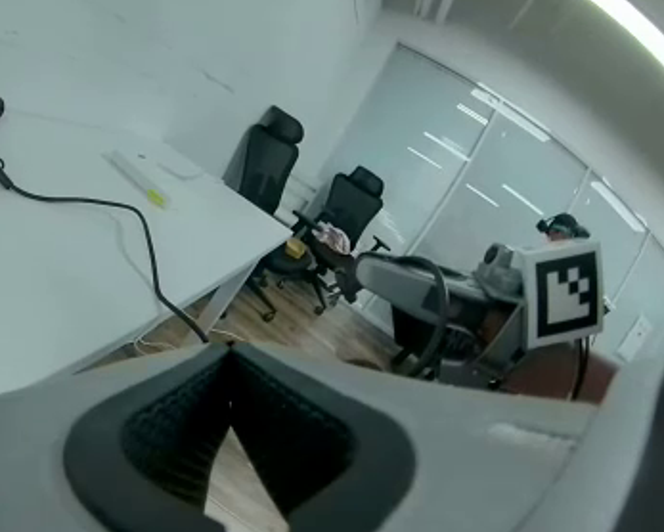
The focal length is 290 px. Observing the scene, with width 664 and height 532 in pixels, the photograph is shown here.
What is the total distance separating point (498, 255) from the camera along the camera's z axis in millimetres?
253

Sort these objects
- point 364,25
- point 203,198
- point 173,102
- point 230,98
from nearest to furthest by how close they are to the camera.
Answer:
point 203,198 → point 173,102 → point 230,98 → point 364,25

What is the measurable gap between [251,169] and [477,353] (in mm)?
1586

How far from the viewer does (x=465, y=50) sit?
7.467 ft

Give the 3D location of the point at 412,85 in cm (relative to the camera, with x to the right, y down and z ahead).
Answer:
(84.1, -160.8, 243.0)

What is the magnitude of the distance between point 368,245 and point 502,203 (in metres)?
1.300

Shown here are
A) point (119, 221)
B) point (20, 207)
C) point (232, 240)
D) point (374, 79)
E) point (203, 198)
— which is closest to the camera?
point (20, 207)

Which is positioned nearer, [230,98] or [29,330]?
[29,330]

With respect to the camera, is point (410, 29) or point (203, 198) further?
point (410, 29)

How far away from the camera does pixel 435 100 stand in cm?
245.3

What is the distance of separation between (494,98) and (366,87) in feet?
3.985

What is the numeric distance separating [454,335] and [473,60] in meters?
3.065

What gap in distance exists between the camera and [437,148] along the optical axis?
8.420 feet

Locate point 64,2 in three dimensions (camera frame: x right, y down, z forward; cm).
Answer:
(-51.3, -53.2, 25.6)

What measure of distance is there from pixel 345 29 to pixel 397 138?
109.1 cm

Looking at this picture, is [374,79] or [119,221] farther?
[374,79]

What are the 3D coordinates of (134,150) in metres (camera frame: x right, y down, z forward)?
(-0.527, -0.307, 0.614)

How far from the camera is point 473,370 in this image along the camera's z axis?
0.763 ft

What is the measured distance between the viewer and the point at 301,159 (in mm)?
2579

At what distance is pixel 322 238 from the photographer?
2.393 metres

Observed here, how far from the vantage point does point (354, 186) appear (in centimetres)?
253.4

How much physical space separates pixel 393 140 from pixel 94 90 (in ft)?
8.238

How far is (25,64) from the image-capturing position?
0.889 feet
